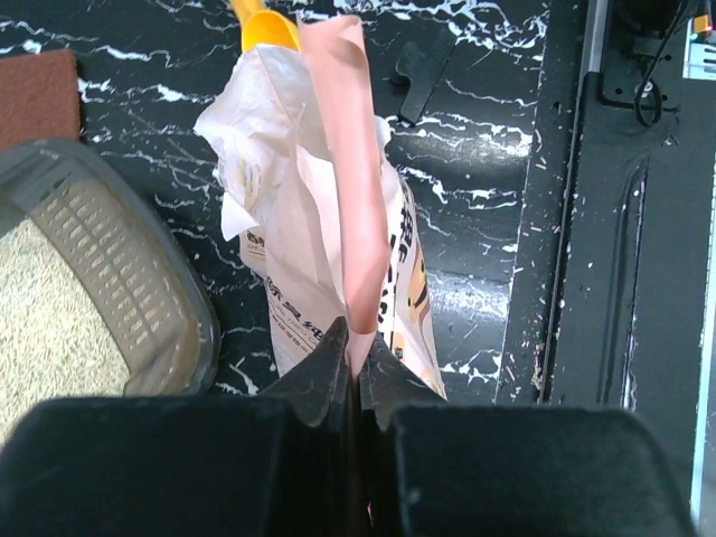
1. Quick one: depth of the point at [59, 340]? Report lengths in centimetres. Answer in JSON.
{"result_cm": 37.0}
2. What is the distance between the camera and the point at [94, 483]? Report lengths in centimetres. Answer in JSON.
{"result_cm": 3.0}
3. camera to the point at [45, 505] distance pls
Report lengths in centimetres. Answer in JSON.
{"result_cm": 2.9}
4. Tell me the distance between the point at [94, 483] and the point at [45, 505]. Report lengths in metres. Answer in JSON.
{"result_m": 0.003}
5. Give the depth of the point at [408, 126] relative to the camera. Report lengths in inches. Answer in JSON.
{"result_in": 16.3}
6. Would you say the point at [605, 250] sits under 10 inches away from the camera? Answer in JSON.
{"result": false}
